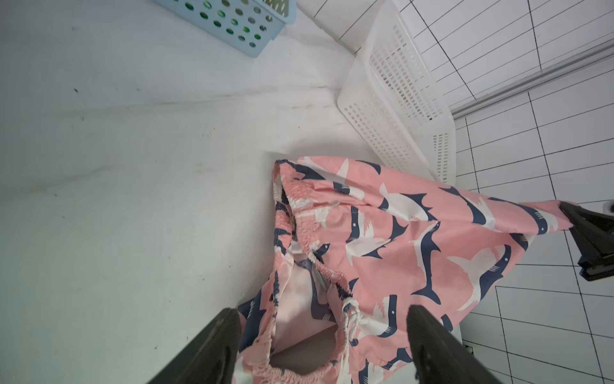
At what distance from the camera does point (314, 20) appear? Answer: 43.8cm
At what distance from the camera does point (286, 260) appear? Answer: 26.8cm
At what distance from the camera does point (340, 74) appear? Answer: 46.3cm
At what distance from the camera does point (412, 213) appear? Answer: 30.5cm
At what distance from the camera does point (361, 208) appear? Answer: 30.8cm
